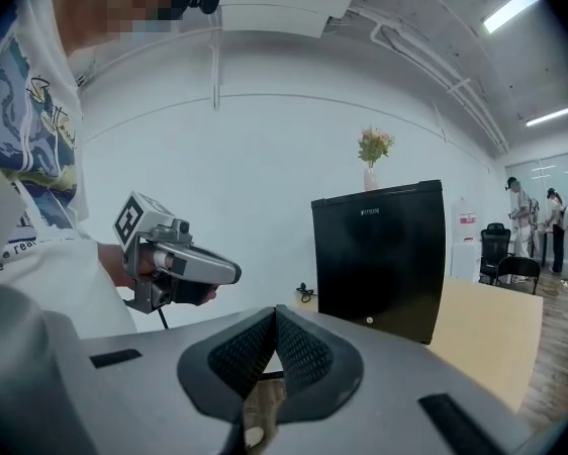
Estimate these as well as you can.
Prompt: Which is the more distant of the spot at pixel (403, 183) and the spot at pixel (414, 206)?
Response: the spot at pixel (403, 183)

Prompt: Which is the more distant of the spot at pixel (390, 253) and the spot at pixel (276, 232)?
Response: the spot at pixel (276, 232)

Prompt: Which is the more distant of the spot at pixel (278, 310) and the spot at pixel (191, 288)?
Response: the spot at pixel (191, 288)

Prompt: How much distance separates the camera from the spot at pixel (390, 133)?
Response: 44.0 in

